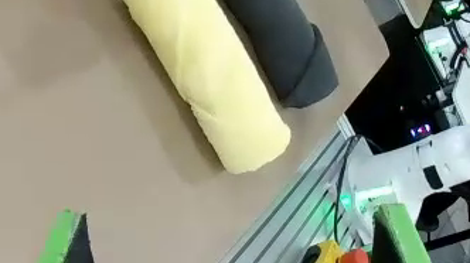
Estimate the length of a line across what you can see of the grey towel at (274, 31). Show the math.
True size ≈ 7.5 cm
Opposite edges: (253, 43), (305, 14)
Size in pixels = √((305 - 253)² + (43 - 14)²) = 60 px
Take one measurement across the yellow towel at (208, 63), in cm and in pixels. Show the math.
True size ≈ 7.8 cm
Opposite edges: (174, 85), (241, 43)
Size in pixels = √((241 - 174)² + (85 - 43)²) = 79 px
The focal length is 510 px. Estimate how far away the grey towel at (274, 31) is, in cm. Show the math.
Depth = focal length · true size / size in pixels = 510 · 7.5 / 60 = 63.8 cm
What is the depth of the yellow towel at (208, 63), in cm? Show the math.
Depth = focal length · true size / size in pixels = 510 · 7.8 / 79 = 50.4 cm
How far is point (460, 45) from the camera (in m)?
1.96
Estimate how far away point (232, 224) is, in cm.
50.4
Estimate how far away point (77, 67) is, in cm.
43.7
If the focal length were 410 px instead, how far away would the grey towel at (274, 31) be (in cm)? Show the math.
Depth = focal length · true size / size in pixels = 410 · 7.5 / 60 = 51.2 cm
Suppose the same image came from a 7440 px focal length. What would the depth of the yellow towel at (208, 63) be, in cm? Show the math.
Depth = focal length · true size / size in pixels = 7440 · 7.8 / 79 = 734.6 cm
